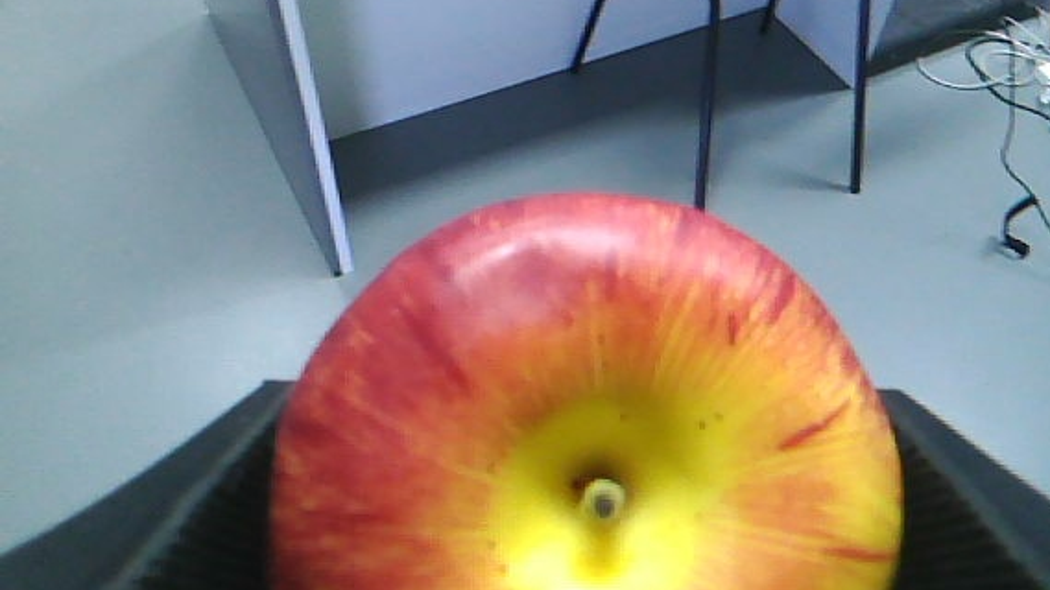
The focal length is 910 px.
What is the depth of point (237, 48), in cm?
164.6
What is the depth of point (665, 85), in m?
1.932
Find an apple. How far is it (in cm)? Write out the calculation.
Location: (585, 458)
Edge pixels: (277, 445), (894, 445)
Size in pixels = 894 - 277 = 617 px
Actual size ≈ 6.9 cm
Distance from the camera = focal length × actual size / size in pixels = 910 × 6.9 / 617 = 10.2 cm
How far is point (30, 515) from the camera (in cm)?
126.6
